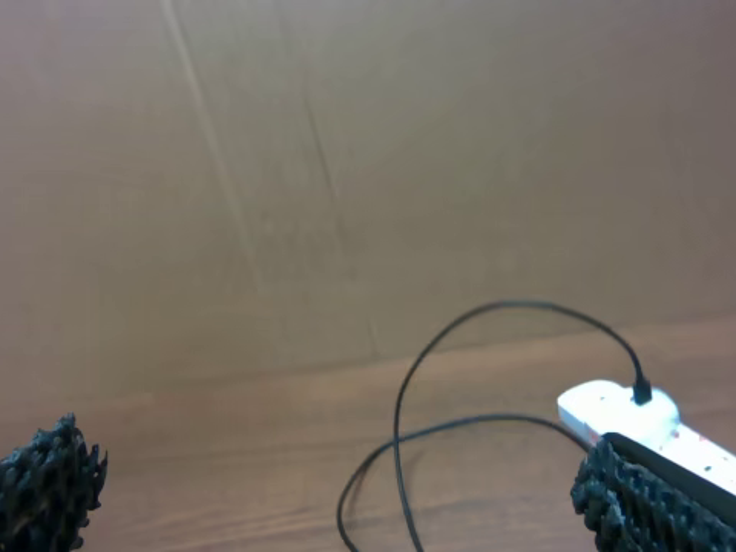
Q1. how far between the spot at x=445, y=408 and the spot at x=492, y=361
Measure in cm.
A1. 10.0

Q2. What is the depth value of the spot at x=5, y=419? Measure in cm.
A2. 84.4

Q3. Who's farther from the camera here, the spot at x=319, y=368 or the spot at x=445, y=408?
A3. spot at x=319, y=368

Q4. the depth at the spot at x=492, y=361? Measure in cm.
A4. 62.6

Q5. distance from camera to the spot at x=393, y=269? Measure in cm.
A5. 65.3

Q6. please estimate depth for the spot at x=445, y=370
Measure in cm.
A6. 63.5

Q7. Give an estimate of the distance between the spot at x=393, y=269 and the spot at x=143, y=230. Measure in cm.
A7. 35.9

